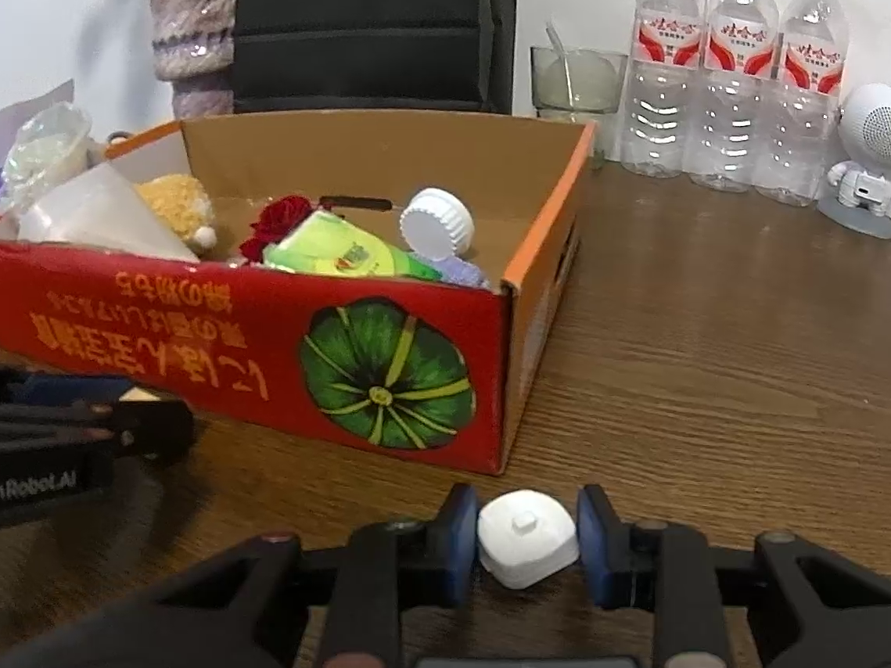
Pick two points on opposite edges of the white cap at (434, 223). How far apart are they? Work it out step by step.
True span ≈ 4.0 cm
Endpoints: (407, 205), (468, 246)
Apparent span = √((468 - 407)² + (246 - 205)²) = 73 px
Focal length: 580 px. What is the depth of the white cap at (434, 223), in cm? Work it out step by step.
Depth = focal length × true span / apparent span = 580 × 4.0 / 73 = 31.8 cm
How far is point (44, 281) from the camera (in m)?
0.182
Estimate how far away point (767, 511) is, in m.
0.184
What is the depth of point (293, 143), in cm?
37.4
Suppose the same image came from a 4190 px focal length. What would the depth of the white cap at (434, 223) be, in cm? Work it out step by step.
Depth = focal length × true span / apparent span = 4190 × 4.0 / 73 = 229.6 cm
